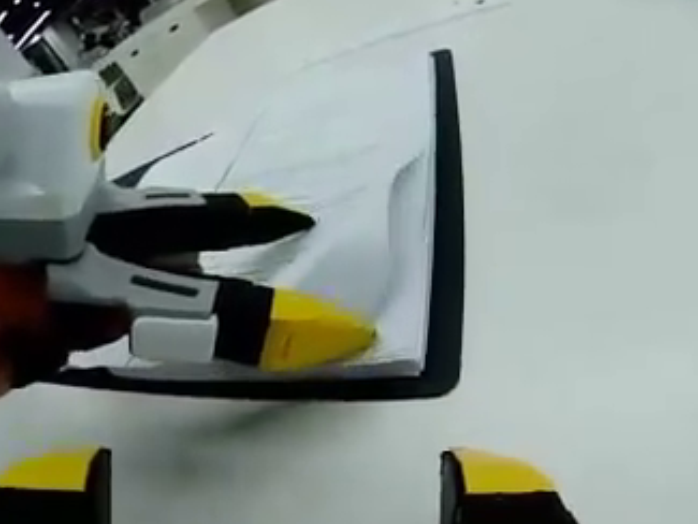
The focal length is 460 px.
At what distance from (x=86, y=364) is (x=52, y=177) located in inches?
7.92

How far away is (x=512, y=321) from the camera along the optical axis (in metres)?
0.185

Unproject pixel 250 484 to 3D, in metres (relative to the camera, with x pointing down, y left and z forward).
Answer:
(0.100, 0.041, 0.182)

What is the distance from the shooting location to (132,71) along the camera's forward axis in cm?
252.3

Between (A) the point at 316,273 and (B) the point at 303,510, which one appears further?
(A) the point at 316,273

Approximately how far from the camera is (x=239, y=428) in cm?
20.6

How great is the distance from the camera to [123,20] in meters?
4.115

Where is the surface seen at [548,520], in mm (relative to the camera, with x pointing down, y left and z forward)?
(50, -42, 74)

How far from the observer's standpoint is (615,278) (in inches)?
6.85

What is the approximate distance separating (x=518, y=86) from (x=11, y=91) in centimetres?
30.6

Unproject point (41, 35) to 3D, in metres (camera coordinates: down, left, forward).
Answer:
(-2.766, 3.516, 3.988)

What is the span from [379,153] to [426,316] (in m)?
0.138

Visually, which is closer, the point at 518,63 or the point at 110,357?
the point at 110,357

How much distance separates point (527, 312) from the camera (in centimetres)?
18.5

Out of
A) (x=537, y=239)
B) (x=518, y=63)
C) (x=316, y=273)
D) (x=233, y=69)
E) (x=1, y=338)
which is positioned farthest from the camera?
(x=233, y=69)

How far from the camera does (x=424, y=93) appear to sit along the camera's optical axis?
12.93 inches

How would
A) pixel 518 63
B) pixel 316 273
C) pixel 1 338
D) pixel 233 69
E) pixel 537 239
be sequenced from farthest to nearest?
pixel 233 69 → pixel 518 63 → pixel 316 273 → pixel 537 239 → pixel 1 338

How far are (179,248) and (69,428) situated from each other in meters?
0.162

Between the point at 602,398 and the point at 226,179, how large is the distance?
12.93 inches

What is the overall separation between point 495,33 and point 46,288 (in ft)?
1.322

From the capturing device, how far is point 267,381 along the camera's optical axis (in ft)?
0.721

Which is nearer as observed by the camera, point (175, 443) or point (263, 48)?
point (175, 443)

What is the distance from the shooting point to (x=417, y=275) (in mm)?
212
